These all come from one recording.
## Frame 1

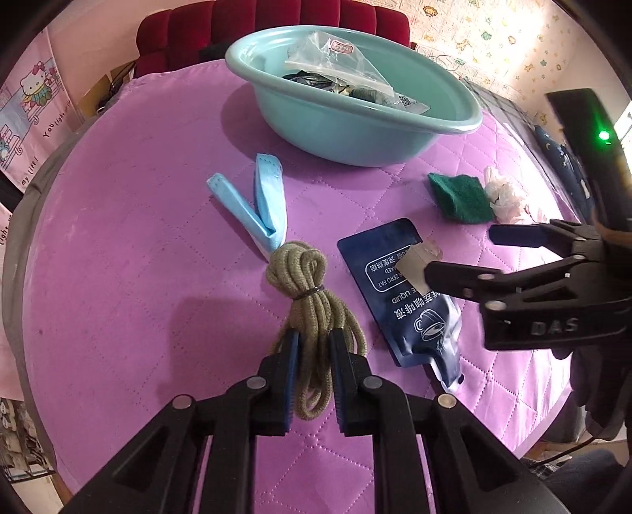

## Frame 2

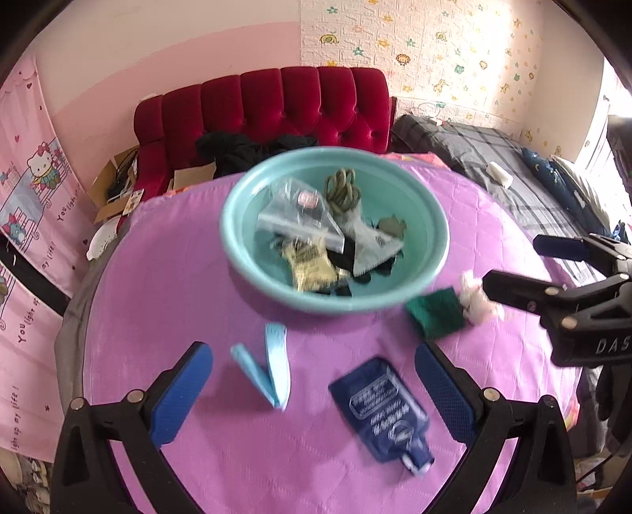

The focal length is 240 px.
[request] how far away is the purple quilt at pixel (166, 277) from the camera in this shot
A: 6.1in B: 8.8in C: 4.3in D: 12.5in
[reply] D
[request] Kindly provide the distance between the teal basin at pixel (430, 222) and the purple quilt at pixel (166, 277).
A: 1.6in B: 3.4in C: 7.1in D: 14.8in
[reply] D
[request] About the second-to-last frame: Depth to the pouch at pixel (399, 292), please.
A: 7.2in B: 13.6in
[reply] A
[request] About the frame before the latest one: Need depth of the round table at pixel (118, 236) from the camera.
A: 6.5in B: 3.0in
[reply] A
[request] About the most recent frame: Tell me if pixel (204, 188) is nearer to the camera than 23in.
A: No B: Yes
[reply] B
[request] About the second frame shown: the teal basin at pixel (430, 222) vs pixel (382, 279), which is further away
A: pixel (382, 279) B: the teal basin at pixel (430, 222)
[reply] A
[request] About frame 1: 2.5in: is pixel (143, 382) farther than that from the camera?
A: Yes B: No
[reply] A
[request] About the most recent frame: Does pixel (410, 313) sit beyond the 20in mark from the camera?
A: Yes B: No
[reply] B
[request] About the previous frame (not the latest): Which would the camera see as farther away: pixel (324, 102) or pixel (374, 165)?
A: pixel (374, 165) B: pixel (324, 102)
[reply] A
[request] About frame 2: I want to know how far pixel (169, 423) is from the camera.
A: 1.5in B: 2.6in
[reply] B
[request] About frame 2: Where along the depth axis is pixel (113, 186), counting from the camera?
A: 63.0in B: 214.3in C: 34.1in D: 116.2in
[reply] C
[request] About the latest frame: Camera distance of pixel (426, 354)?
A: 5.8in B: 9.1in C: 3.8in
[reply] C
